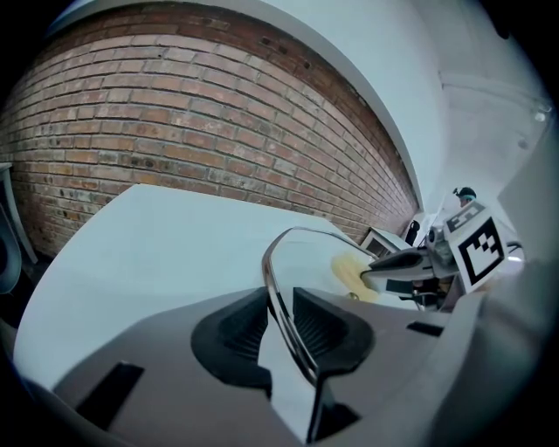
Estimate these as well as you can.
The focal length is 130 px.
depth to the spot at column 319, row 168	63.8 cm.
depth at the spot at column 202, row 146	40.4 cm.
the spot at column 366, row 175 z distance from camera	80.4 cm.
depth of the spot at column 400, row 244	118.3 cm.
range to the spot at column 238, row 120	40.4 cm.
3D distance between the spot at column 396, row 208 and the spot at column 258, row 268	188.8 cm.
